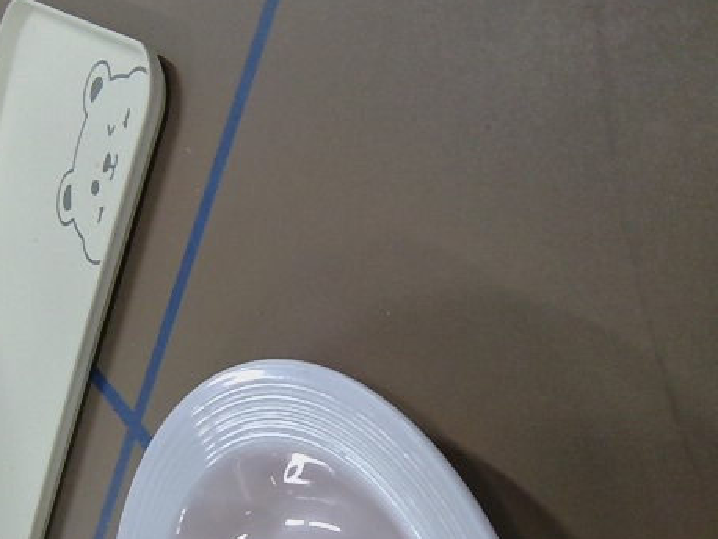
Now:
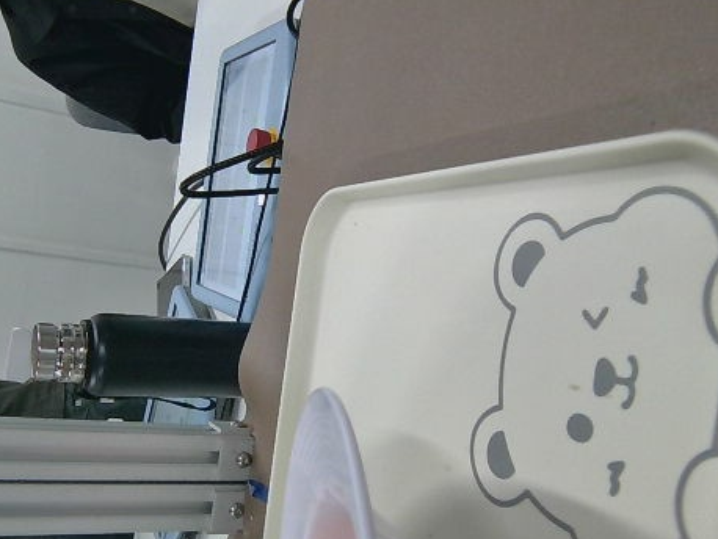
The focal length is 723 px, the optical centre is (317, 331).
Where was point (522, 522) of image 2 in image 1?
[69, 234]
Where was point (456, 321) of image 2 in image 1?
[66, 114]
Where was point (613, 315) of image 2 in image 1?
[116, 131]
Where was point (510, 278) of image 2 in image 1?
[89, 95]
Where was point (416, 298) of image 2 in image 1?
[52, 93]
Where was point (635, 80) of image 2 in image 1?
[148, 1]
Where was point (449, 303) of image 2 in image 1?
[64, 101]
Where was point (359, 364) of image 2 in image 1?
[22, 128]
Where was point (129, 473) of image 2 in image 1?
out of view
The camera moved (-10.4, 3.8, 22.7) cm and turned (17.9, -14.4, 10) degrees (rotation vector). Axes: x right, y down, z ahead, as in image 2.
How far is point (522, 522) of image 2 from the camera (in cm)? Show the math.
Match in image 1: (69, 234)
Lens distortion: small
Without the rotation = (69, 234) rotated by (-17.9, 14.4, -10) degrees = (265, 489)
Disparity in x = 265 - 522 = -257 px
Pixels from centre = 265 - 317 = -52 px
Depth = (focal length * move right - pixels from centre * move ahead) / disparity = (723 * (-10.4) - (-52) * 22.7) / (-257) = (-7519.2 - (-1180.4)) / (-257) = -6338.8 / (-257) = 24.7 cm
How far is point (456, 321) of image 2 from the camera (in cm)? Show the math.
Match in image 1: (66, 114)
Lens distortion: small
Without the rotation = (66, 114) rotated by (-17.9, 14.4, -10) degrees = (251, 379)
Disparity in x = 251 - 456 = -205 px
Pixels from centre = 251 - 317 = -66 px
Depth = (focal length * move right - pixels from centre * move ahead) / disparity = (723 * (-10.4) - (-66) * 22.7) / (-205) = (-7519.2 - (-1498.2)) / (-205) = -6021 / (-205) = 29.4 cm
